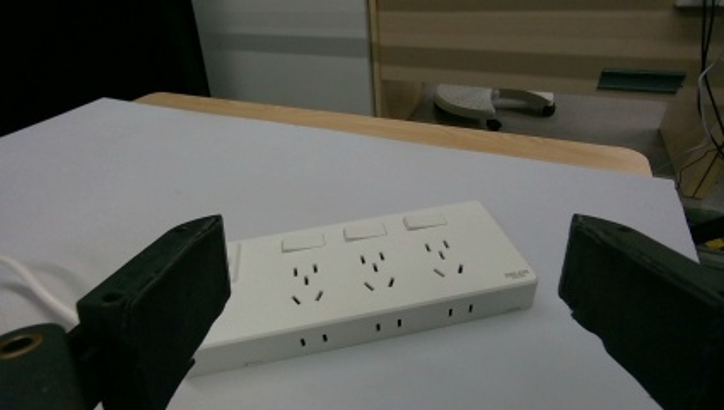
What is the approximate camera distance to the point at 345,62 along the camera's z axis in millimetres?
1508

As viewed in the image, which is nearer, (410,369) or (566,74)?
(410,369)

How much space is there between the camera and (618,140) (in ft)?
5.379

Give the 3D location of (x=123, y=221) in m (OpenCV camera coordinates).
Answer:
(-0.218, 0.015, 0.339)

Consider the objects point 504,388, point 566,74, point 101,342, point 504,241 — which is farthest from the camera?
point 566,74

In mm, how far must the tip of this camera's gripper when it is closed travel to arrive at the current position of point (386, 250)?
137

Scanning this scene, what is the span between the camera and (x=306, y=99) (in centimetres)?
167.1

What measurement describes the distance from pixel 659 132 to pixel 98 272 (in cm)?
213.2

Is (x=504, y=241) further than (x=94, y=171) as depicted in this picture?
No

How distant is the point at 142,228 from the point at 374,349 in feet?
0.783

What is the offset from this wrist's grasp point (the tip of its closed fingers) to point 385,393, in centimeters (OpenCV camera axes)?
(0.4, 9.3, 8.2)

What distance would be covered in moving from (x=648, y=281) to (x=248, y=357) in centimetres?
19.6

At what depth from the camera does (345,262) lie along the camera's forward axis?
0.241m

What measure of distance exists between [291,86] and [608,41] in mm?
1203

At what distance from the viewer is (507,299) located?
0.222 meters

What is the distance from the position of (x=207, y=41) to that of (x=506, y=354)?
1.879 meters

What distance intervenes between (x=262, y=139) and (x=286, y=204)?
0.153 meters

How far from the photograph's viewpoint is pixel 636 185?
325mm

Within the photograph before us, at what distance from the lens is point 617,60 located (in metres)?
1.178

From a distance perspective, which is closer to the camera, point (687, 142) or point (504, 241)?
point (504, 241)

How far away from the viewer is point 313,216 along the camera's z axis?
324 millimetres

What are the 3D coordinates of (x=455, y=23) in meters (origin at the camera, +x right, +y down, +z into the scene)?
(0.332, -0.644, 1.310)

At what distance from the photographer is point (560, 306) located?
230mm

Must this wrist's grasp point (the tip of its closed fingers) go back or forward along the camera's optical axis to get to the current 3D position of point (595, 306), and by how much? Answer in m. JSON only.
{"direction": "back", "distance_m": 0.029}

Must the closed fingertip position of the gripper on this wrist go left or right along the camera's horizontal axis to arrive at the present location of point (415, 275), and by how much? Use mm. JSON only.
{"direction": "right", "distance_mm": 25}

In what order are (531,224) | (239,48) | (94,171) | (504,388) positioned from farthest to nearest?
(239,48) > (94,171) > (531,224) > (504,388)

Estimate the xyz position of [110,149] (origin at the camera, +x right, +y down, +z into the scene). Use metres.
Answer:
(-0.319, -0.070, 0.468)
